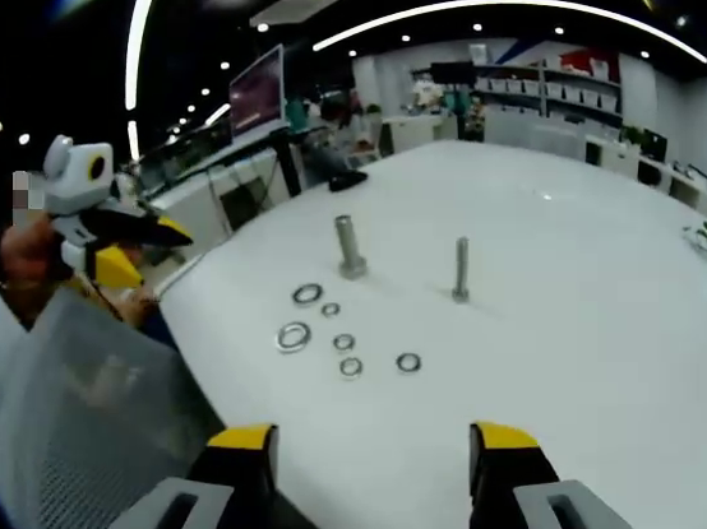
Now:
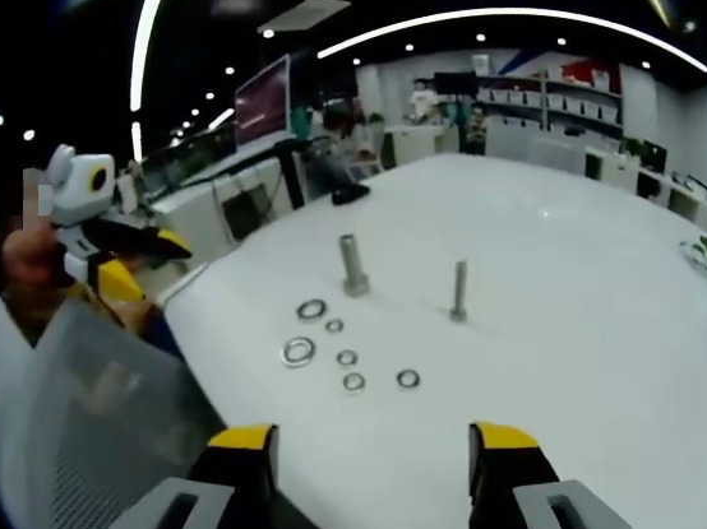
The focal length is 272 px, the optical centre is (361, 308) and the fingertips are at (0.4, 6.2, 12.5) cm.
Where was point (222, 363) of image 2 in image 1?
[217, 352]
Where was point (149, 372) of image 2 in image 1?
[146, 365]
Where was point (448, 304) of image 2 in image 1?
[449, 284]
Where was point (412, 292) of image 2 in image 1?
[411, 273]
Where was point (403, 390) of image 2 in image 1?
[403, 374]
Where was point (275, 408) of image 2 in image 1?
[270, 396]
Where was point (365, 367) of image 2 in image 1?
[363, 351]
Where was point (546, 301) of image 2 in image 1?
[550, 282]
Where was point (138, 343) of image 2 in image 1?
[134, 334]
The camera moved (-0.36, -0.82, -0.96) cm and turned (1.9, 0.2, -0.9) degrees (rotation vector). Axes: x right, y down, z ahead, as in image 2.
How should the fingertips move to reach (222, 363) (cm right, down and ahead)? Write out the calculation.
In image 1: (217, 352)
Lens distortion: too large to triangulate
Depth ≈ 25.6 cm
Right of the camera ≈ -14.7 cm
Down from the camera ≈ 5.9 cm
Offset = (right, down, depth) − fingertips = (-14.7, 5.9, 25.6) − (0.4, 6.2, 12.5) = (-15.1, -0.3, 13.1) cm
Would the fingertips close on that exact spot? no
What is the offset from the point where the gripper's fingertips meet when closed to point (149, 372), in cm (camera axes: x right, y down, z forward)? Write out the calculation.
In image 1: (146, 365)
Lens distortion: too large to triangulate
Depth ≈ 21.9 cm
Right of the camera ≈ -22.6 cm
Down from the camera ≈ 6.9 cm
Offset = (right, down, depth) − fingertips = (-22.6, 6.9, 21.9) − (0.4, 6.2, 12.5) = (-23.0, 0.7, 9.4) cm
Would the fingertips close on that exact spot? no
